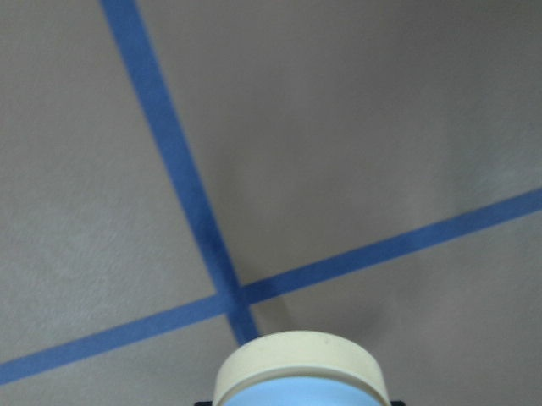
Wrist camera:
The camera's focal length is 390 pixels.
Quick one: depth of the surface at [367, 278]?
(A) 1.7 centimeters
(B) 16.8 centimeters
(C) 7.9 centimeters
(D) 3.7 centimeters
(B) 16.8 centimeters
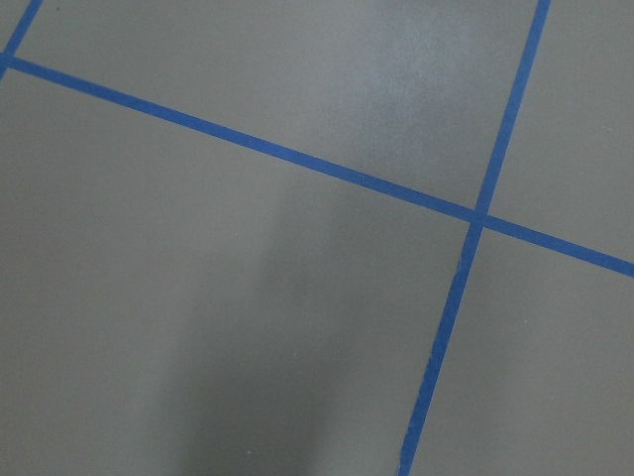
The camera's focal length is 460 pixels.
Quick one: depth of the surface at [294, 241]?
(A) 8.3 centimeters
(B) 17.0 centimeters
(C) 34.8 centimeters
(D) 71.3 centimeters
(C) 34.8 centimeters
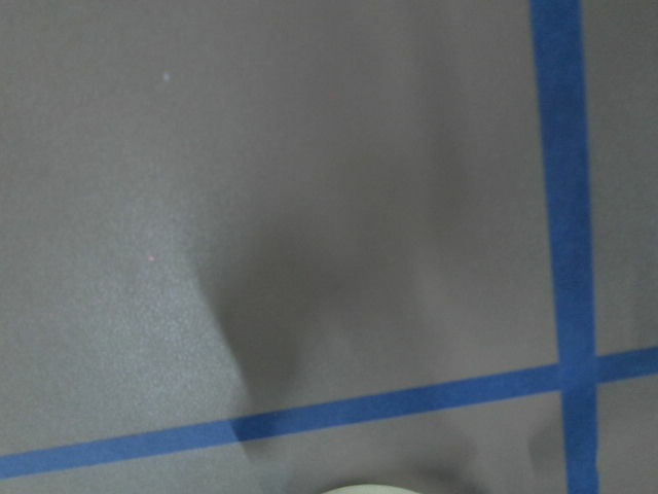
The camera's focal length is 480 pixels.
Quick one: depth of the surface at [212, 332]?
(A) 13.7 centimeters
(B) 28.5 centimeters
(A) 13.7 centimeters
